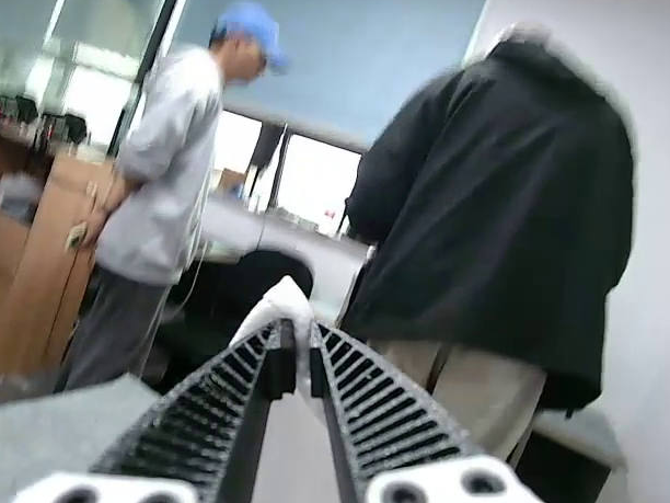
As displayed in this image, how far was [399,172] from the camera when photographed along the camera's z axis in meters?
0.81

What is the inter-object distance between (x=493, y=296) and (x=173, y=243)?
30.37 inches

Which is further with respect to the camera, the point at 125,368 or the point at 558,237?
the point at 125,368

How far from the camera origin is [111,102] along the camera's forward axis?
2142mm

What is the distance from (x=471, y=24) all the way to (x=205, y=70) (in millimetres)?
1020

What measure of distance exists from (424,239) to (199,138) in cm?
64.2

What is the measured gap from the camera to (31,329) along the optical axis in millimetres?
1676

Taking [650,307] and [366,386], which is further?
[650,307]

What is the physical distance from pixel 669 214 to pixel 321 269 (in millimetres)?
1110

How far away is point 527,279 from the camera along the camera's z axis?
69.8 centimetres

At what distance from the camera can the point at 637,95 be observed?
5.190ft

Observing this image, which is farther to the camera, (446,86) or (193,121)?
(193,121)

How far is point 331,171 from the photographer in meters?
1.84

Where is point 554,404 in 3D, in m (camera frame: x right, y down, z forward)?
(0.339, 0.237, 0.790)

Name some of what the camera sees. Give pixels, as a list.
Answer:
- shirt (280, 311)

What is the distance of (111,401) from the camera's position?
0.72 meters

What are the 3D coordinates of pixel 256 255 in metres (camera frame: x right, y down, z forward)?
(-0.291, 0.016, 1.838)

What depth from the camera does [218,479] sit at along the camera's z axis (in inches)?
3.14
